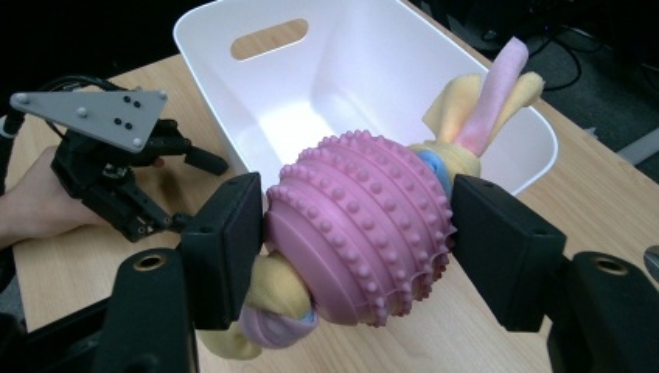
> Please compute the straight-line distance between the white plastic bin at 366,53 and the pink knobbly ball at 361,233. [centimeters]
30.8 cm
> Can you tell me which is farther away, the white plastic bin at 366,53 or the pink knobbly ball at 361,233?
The white plastic bin
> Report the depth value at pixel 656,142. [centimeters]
124.0 cm
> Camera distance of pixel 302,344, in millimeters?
277 mm
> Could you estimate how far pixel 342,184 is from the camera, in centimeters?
8.5 cm
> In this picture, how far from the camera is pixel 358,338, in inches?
11.1 in
